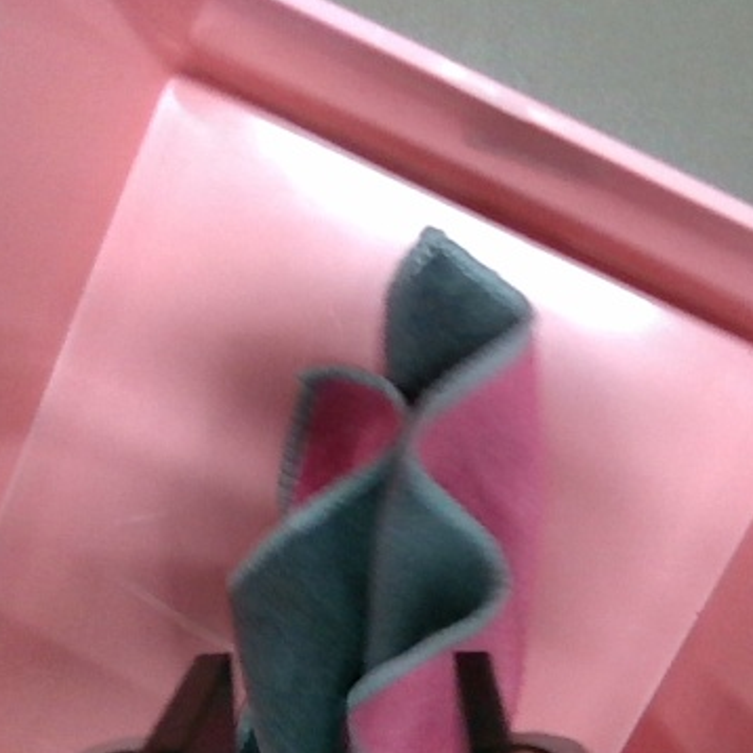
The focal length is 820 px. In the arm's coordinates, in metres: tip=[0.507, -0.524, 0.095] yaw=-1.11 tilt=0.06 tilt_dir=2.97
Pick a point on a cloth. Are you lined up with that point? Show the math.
Cloth: at (375, 560)
Spot straight below the gripper: (360, 600)
Gap right in the image: about 0.003 m
Gap up in the image: about 0.011 m
Image right, in the arm's axes = (cos(yaw), sin(yaw)) = (cos(-1.11), sin(-1.11)) = (0.445, -0.896)
Image up, in the arm's axes = (-sin(yaw), cos(yaw)) = (0.896, 0.445)
Move = gap right * image right + gap up * image up = 0.003 * (0.445, -0.896) + 0.011 * (0.896, 0.445) = (0.011, 0.002) m
Goal = tip + move = (0.507, -0.524) + (0.011, 0.002) = (0.518, -0.522) m
Distance to move = sqrt(0.011^2 + 0.002^2) = 0.011 m
Lined up (within 0.02 m)? 0.011 < 0.02, so yes
